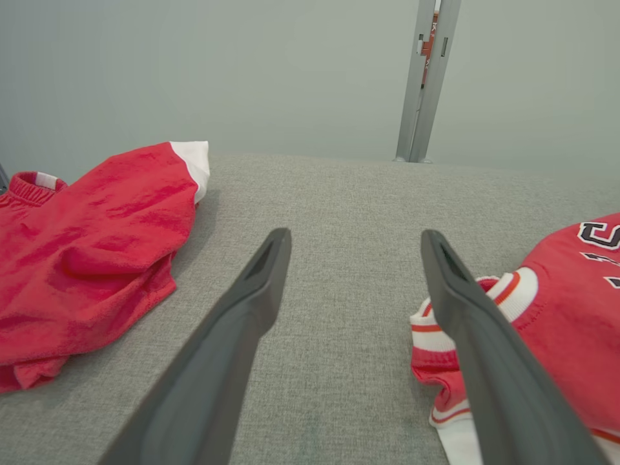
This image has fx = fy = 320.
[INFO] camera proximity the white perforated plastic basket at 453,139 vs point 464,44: no white perforated plastic basket in view
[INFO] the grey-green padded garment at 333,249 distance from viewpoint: not in frame
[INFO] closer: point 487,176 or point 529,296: point 529,296
